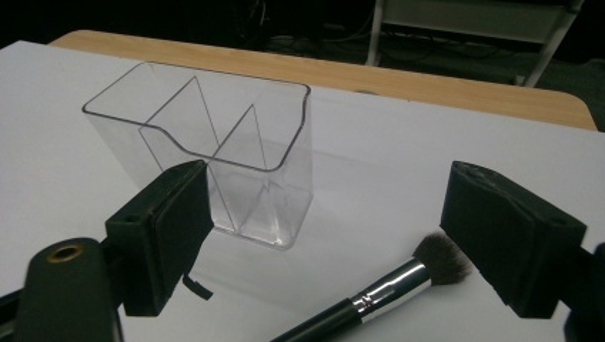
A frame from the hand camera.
To slide the silver ferrule to the horizontal centre of the photo, which way should it move, right or left? Format: JSON
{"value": "left"}

Which direction, right or left, would you tug the silver ferrule to get it farther from the middle of the image? Format: JSON
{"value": "right"}

